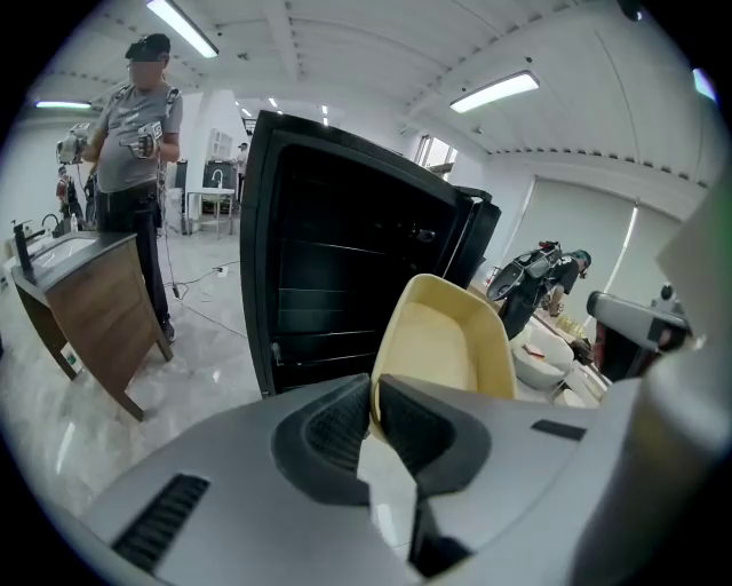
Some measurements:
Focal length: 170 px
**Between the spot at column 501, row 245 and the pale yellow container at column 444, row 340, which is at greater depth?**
The spot at column 501, row 245

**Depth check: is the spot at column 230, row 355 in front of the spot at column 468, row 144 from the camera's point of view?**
Yes

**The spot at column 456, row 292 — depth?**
~17.2 cm

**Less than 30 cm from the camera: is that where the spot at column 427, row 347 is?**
Yes

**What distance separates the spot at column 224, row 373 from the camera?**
~77.7 cm

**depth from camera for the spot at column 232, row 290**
~140.8 cm

